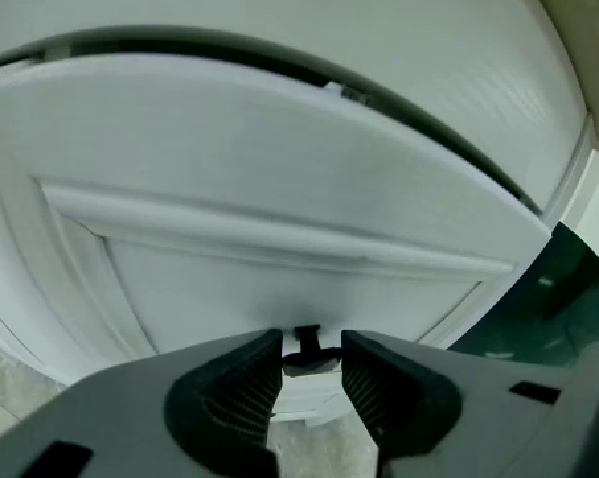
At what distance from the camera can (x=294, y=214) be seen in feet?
0.201

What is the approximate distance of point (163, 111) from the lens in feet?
0.124

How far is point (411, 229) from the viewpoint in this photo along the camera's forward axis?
71 millimetres

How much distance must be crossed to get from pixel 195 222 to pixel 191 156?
1.9 cm

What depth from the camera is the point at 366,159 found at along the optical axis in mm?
52

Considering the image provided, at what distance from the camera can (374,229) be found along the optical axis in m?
0.069

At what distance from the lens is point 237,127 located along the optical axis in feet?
0.140

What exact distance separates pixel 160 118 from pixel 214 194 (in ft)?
0.080

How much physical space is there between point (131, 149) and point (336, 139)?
5.4 cm

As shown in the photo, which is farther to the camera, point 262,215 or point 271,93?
point 262,215

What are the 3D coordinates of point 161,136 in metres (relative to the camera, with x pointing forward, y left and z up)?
(0.041, 0.034, 0.025)

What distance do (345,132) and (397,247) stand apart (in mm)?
50

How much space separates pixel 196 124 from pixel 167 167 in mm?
14

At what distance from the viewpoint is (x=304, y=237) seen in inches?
2.55

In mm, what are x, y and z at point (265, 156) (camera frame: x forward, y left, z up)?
(48, 9, 21)

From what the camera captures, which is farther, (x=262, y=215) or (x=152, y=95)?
(x=262, y=215)

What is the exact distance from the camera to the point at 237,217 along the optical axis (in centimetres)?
5.9

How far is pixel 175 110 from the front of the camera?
3.8 cm

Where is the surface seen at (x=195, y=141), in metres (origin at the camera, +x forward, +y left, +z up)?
(0.043, 0.026, 0.024)

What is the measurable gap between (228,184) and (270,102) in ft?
0.078
